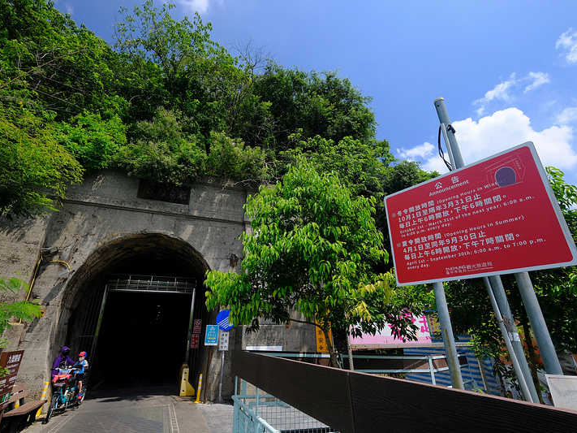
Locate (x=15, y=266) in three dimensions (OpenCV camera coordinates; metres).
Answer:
(-7.77, 1.40, 7.88)

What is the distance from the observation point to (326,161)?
1140 centimetres

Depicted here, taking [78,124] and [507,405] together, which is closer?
[507,405]

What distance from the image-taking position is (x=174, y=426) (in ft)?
20.8

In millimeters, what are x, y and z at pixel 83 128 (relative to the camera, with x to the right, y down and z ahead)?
(-7332, -3143, 9975)

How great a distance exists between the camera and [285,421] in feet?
12.1

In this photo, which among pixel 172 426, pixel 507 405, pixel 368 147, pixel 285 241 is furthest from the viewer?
pixel 368 147

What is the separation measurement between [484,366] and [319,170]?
8508 millimetres

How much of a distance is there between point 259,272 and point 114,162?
24.3ft

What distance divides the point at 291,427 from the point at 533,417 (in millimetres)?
3560

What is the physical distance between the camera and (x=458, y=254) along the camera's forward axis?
2.82 metres

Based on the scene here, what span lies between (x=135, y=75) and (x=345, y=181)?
38.2ft

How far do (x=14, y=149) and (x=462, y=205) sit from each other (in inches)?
357

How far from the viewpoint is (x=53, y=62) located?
10296mm

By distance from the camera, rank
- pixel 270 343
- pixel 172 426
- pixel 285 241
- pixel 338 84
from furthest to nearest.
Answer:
pixel 338 84 > pixel 270 343 > pixel 172 426 > pixel 285 241

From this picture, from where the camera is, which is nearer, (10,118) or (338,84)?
(10,118)

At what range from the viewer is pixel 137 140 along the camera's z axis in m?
10.7

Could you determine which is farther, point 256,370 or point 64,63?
point 64,63

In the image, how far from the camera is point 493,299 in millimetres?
3042

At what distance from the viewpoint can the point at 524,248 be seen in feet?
7.93

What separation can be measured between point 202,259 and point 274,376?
7885 millimetres

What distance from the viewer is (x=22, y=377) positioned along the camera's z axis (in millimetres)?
7225

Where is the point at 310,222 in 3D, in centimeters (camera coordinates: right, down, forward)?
(39, 12, 523)
